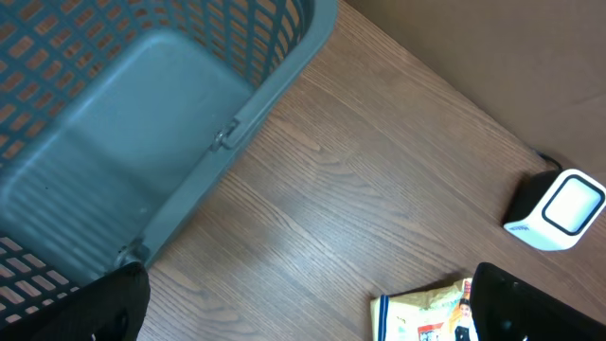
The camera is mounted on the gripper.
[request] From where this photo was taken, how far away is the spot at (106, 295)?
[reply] 3.0 in
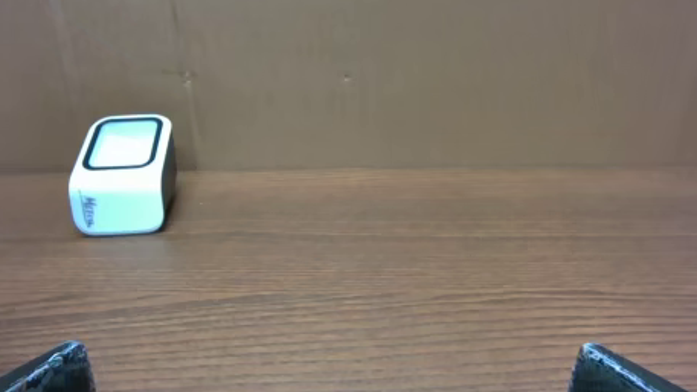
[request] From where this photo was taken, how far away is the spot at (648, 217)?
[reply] 20.8 in
